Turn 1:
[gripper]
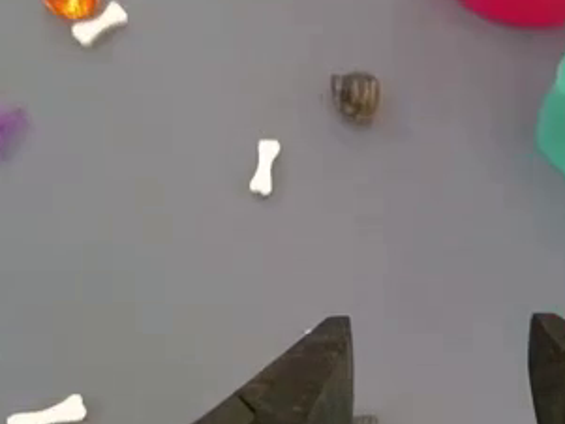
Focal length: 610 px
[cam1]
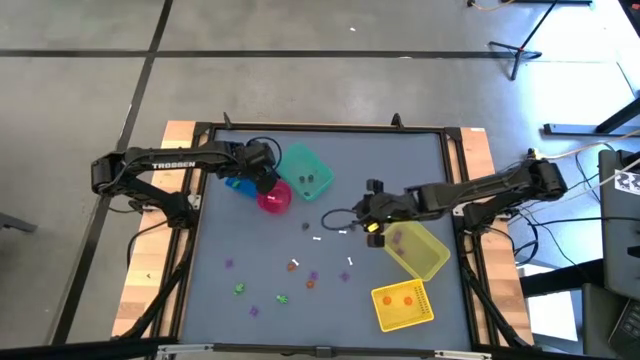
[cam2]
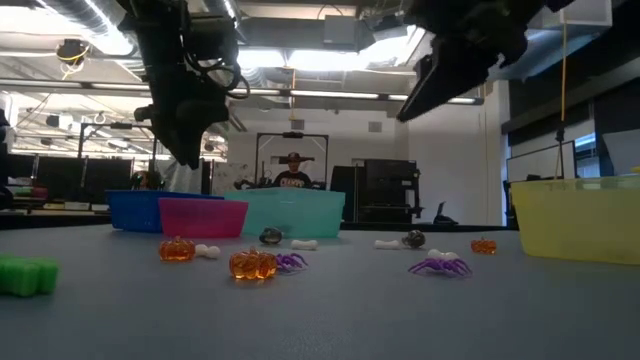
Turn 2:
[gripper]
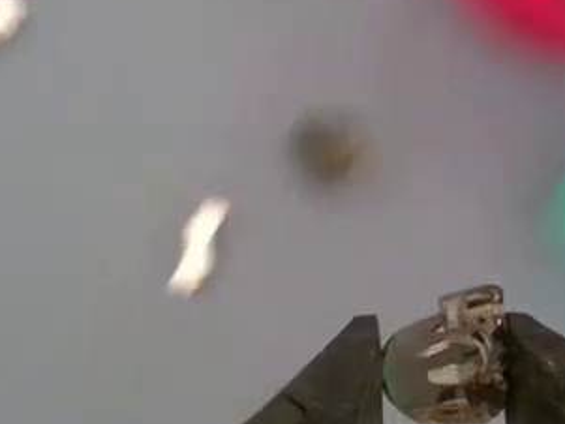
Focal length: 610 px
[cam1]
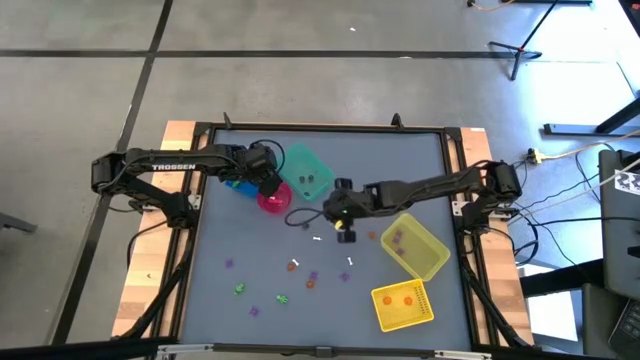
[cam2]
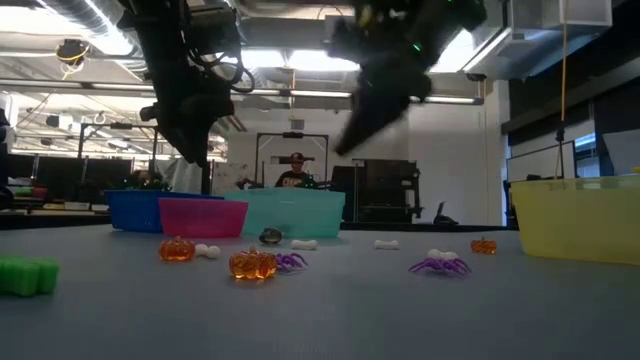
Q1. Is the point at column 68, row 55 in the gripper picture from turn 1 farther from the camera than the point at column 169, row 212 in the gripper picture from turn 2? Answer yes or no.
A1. Yes.

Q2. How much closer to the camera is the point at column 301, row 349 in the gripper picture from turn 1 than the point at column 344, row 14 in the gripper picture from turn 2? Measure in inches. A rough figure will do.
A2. 6 in.

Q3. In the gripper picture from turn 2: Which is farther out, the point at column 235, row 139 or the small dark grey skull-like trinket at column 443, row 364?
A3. The point at column 235, row 139.

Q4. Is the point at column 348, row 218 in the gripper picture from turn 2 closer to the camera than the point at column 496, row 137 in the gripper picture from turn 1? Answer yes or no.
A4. Yes.

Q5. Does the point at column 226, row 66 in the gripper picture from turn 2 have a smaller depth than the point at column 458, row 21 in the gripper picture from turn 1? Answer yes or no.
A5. Yes.

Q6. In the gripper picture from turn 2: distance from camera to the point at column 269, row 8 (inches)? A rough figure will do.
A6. 9 in.

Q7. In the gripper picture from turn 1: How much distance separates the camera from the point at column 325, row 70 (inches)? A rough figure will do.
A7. 12 in.

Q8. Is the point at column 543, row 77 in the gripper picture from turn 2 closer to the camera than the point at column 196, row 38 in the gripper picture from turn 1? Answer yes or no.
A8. Yes.

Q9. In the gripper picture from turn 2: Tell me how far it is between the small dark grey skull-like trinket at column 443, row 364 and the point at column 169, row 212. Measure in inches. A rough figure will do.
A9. 5 in.

